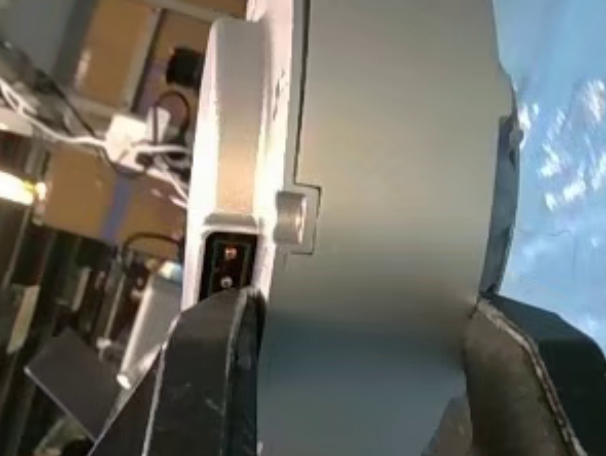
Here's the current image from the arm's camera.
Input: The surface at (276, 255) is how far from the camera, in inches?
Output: 3.7 inches
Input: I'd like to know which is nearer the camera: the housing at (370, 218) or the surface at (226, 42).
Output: the housing at (370, 218)
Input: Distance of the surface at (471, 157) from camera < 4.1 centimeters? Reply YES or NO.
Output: NO
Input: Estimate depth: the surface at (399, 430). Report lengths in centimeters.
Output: 10.8 centimeters
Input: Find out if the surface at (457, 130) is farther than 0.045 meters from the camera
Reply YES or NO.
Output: YES
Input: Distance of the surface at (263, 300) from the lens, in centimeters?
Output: 9.6 centimeters
